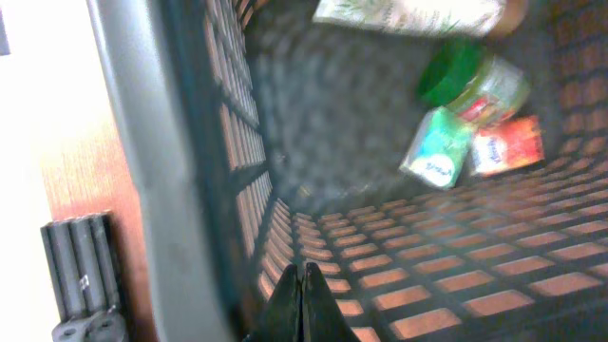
Please report the distance between the lens and the grey basket at x=142, y=142. (in inches)
3.2 inches
Give a pixel on the red sachet, and its distance along the optical axis in inches.
x=503, y=143, 13.4 inches
Where in the image do you see a green sachet, and how far from the camera (in inches)?
x=437, y=147, 12.9 inches
depth from camera for the green-capped bottle
(in inches)
11.9 inches
